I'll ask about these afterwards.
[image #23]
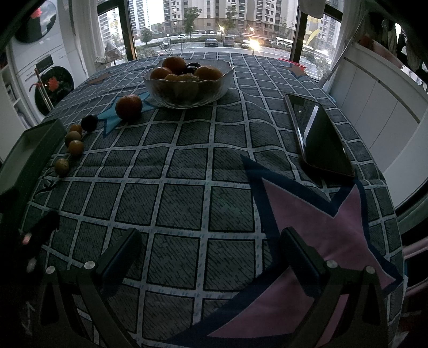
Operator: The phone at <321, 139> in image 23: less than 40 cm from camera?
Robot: yes
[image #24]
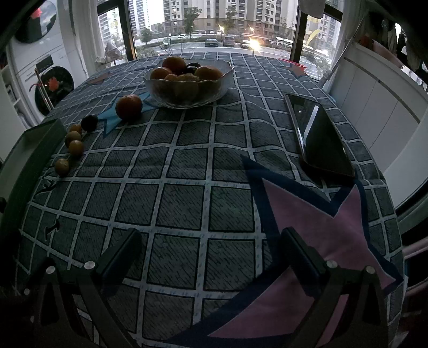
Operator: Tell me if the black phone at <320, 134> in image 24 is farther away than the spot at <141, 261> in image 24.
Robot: yes
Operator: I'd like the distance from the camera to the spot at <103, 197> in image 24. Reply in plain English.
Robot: Estimated at 12.8 cm.
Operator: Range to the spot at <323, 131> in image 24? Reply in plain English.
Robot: Close to 16.9 cm.
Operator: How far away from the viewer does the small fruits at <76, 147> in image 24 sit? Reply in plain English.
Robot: Estimated at 15.0 cm.
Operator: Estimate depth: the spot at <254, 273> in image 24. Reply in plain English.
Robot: Around 9.5 cm.
